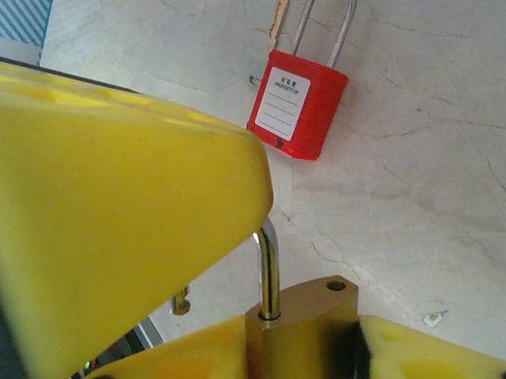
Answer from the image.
Quick question: the red padlock seen at <297, 103> or the shackle seen at <268, 267>, which is closer to the gripper's fingertips?

the shackle

The brass padlock seen at <300, 339> stays where it is. Does the shackle seen at <268, 267> need to move up or down in the image to get there?

down

If the brass padlock seen at <300, 339> were pushed to the red padlock seen at <297, 103>, would it move closer to the viewer or farther from the viewer?

farther

